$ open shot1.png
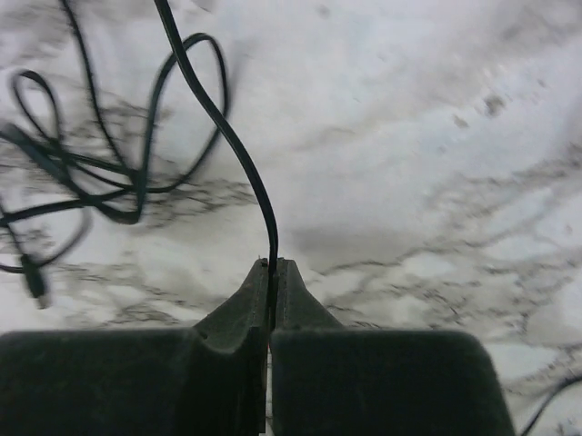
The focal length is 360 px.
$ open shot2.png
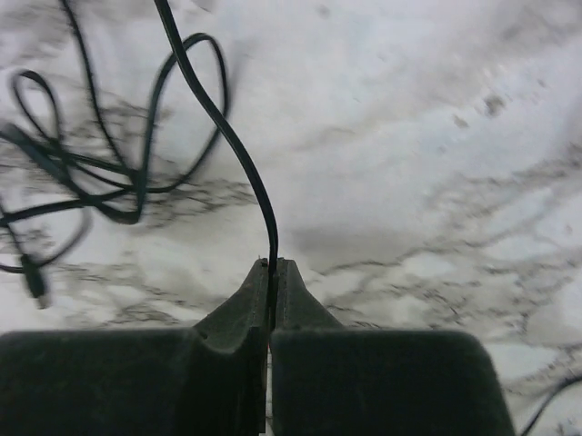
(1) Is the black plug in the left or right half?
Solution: left
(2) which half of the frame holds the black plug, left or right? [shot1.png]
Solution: left
